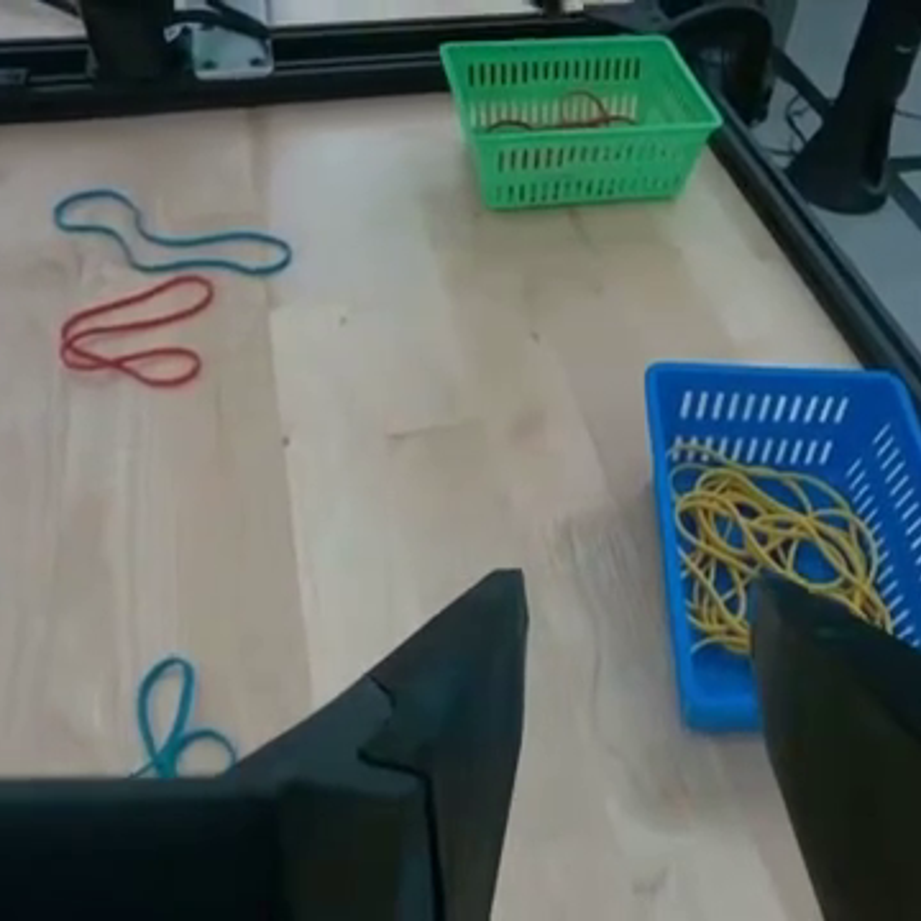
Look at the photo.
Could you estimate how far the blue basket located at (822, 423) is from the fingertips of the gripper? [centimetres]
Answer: 28.7
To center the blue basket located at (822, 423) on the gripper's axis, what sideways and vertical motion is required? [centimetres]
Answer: right: 10.5; down: 5.8
